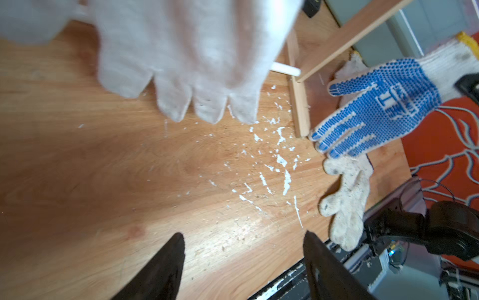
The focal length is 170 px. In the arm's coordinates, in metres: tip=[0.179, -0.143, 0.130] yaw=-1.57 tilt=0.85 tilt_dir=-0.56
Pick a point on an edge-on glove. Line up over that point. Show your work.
Edge-on glove: at (406, 86)
Where the gripper would land: (191, 213)
Error right in the picture ≈ 0.238 m
Error up in the picture ≈ 0.146 m
Picture right, in the arm's axes = (cos(yaw), sin(yaw)) = (cos(-1.57), sin(-1.57)) = (0.001, -1.000)
Picture up, in the arm's axes = (-sin(yaw), cos(yaw)) = (1.000, 0.001)
Move = error right × picture right + error up × picture up = 0.238 × (0.001, -1.000) + 0.146 × (1.000, 0.001) = (0.146, -0.238) m
New position = tip + move = (0.179, -0.143) + (0.146, -0.238) = (0.325, -0.381) m
Distance to move = √(0.146² + (-0.238)²) = 0.279 m
Already lined up (within 0.02 m)? 0.279 ≥ 0.02, so no
